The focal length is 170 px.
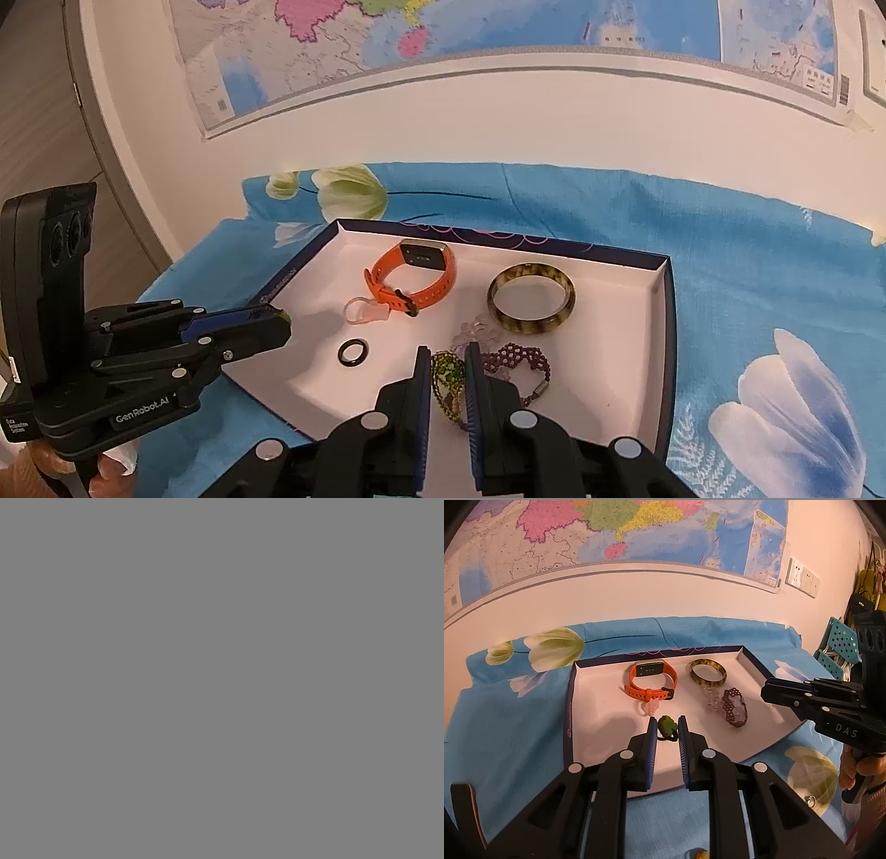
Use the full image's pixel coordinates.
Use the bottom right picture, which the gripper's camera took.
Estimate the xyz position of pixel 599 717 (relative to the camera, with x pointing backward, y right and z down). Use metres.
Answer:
(-0.189, -0.079, 0.046)

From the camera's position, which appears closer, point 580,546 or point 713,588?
point 580,546

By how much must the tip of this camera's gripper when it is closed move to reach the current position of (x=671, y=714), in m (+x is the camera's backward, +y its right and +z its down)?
(-0.076, 0.006, 0.009)

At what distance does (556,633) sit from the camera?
0.25 meters

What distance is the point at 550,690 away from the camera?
20.5 centimetres

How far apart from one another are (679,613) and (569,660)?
23.8cm

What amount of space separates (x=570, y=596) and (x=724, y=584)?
309 millimetres

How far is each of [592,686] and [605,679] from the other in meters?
0.02

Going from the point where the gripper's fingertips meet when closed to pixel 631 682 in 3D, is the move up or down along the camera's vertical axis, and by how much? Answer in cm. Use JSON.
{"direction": "up", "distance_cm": 2.9}

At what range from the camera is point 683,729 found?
0.336 ft

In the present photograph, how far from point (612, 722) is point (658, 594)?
239mm

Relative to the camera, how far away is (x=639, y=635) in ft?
1.00

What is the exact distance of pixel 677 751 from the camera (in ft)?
0.56

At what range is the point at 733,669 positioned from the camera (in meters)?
0.29

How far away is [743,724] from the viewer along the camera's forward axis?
0.20 metres

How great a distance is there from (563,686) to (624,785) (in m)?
0.20

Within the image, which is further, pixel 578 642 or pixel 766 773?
pixel 578 642

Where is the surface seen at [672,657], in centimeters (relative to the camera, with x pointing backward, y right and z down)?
(-26.7, 1.0, -3.4)

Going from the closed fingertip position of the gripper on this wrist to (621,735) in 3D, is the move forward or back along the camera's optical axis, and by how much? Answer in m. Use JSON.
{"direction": "forward", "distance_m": 0.046}

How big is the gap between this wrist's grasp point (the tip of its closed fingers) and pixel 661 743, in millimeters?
58

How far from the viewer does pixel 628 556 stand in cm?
22.6

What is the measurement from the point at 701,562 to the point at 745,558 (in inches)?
4.63

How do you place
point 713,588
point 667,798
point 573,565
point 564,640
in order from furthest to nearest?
point 713,588 > point 564,640 > point 573,565 > point 667,798

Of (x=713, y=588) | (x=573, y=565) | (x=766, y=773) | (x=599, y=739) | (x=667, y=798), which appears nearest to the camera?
(x=766, y=773)

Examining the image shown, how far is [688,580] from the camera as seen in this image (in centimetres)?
28.9

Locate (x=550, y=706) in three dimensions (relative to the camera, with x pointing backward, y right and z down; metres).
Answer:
(-0.185, -0.154, 0.038)

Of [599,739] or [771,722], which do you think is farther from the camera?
[771,722]
